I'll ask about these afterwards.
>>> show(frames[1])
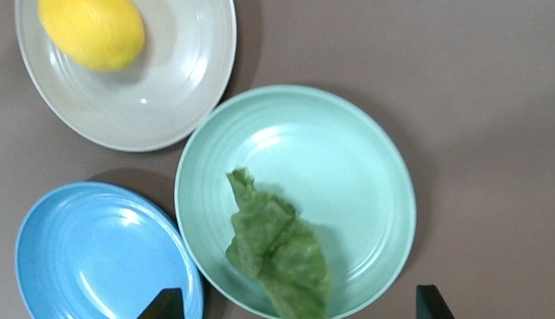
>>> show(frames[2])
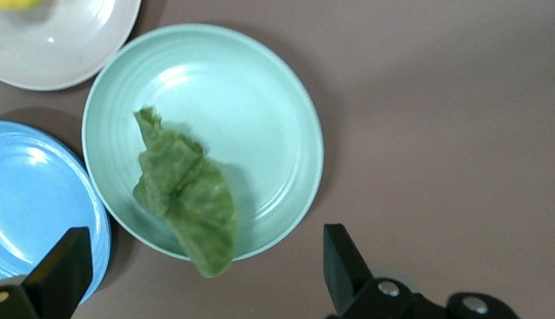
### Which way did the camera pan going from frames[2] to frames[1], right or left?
left

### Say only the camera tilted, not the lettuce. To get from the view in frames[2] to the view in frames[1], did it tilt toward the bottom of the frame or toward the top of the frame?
toward the top of the frame

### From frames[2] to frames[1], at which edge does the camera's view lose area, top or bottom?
bottom

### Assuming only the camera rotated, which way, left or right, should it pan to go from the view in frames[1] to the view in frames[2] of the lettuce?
right

